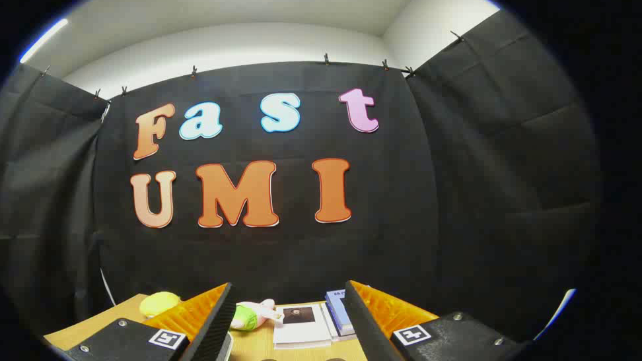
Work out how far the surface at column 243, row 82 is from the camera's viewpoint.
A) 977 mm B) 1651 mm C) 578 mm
A
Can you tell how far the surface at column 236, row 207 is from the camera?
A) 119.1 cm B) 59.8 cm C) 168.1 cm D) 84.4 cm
D
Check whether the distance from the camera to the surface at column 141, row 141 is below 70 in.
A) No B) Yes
B
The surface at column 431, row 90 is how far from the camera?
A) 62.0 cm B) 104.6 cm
B
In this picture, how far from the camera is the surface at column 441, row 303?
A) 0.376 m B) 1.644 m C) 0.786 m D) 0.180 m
C
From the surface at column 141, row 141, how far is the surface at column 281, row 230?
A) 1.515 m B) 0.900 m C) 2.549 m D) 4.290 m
B
